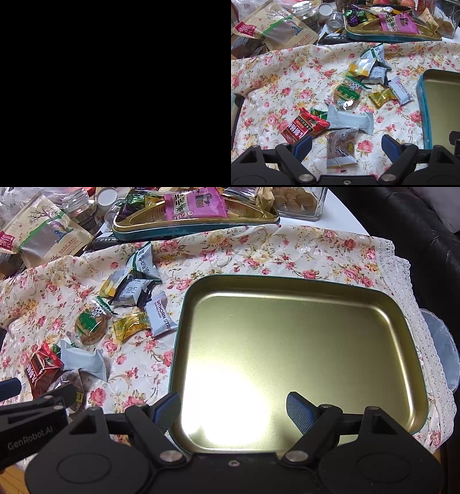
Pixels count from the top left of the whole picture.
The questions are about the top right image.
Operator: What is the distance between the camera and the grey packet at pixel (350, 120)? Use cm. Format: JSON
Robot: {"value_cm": 22.2}
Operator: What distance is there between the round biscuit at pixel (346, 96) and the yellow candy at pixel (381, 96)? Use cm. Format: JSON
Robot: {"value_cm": 6.7}
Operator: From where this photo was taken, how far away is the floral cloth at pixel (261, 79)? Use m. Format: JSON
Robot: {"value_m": 0.308}
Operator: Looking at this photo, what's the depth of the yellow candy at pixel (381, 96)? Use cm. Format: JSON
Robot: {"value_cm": 26.1}
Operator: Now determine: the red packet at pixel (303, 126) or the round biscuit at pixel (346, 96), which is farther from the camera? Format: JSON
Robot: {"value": "round biscuit"}
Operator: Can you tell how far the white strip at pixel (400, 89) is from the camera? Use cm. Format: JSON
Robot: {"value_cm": 26.0}
